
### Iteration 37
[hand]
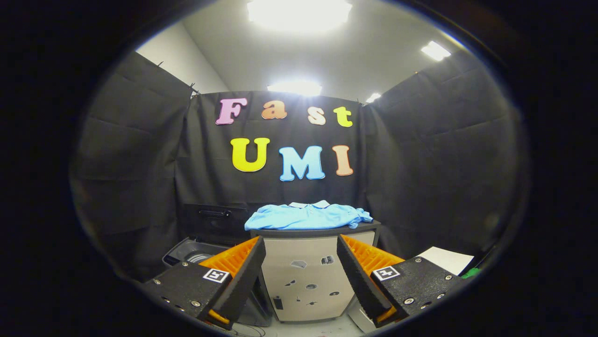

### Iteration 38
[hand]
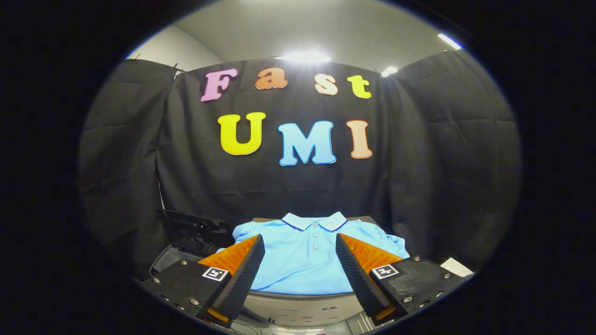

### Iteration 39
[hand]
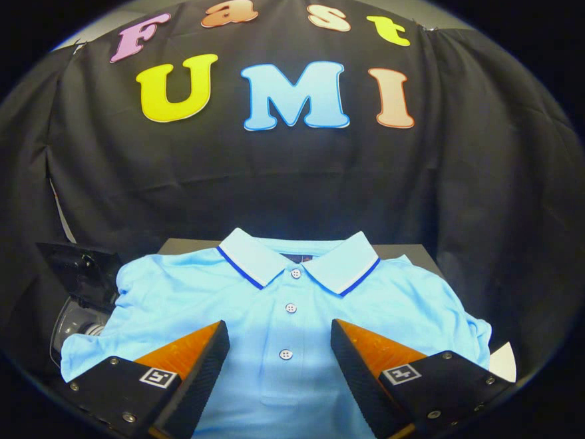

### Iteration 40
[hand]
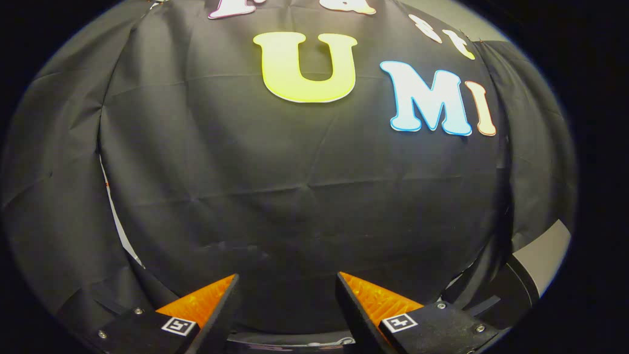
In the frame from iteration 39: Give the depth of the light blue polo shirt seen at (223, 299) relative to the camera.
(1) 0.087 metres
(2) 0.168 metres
2
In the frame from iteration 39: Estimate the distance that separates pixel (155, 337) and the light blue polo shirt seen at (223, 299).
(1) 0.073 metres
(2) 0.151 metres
1
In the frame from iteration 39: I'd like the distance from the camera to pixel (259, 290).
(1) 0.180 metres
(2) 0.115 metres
1
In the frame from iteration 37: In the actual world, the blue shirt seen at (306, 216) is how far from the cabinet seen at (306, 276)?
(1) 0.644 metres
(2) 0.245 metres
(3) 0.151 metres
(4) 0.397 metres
2
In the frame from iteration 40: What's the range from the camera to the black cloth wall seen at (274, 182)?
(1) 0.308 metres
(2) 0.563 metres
2
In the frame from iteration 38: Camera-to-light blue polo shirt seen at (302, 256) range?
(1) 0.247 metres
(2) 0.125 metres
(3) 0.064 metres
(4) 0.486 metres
1
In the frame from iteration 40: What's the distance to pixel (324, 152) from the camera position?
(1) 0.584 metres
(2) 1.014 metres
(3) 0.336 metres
1
